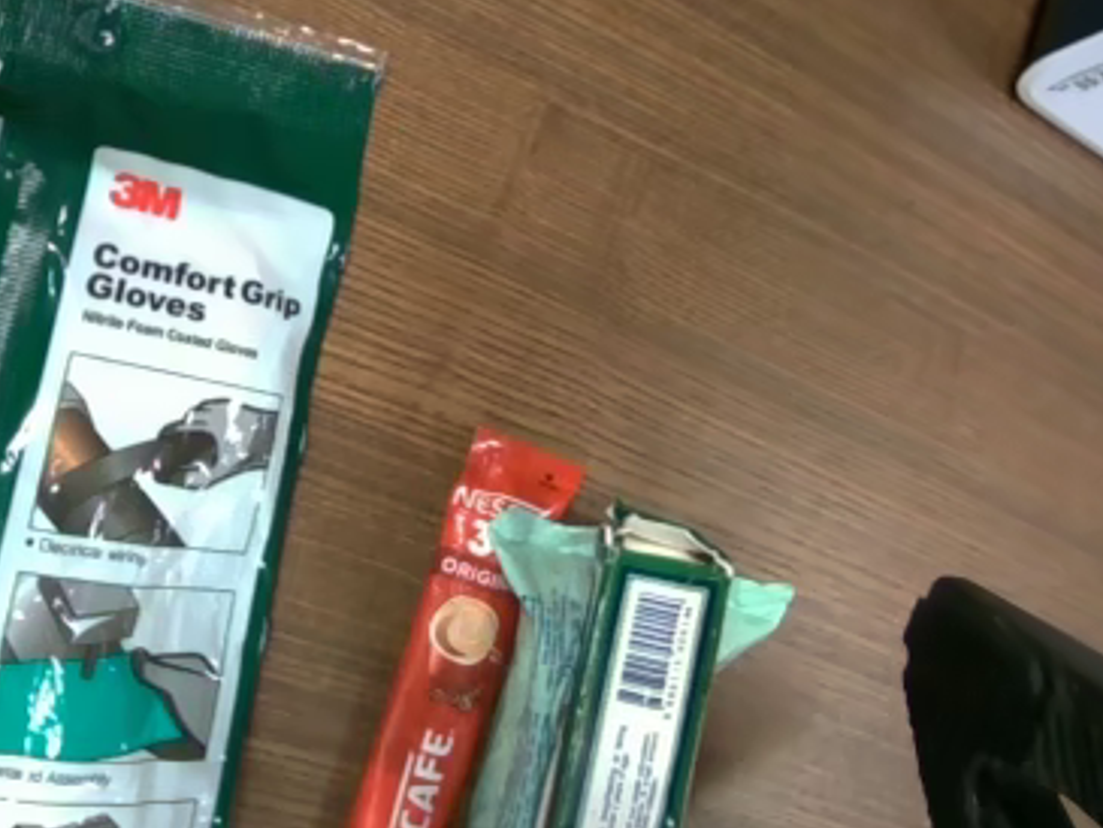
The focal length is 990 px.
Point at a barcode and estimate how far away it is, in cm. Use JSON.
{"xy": [657, 608], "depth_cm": 20.1}
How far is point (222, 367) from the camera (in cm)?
22.6
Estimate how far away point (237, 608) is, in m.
0.228
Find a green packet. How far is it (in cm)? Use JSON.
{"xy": [19, 234], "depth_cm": 21.2}
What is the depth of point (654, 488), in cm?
28.1
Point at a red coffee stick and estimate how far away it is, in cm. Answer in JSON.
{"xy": [515, 475], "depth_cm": 25.5}
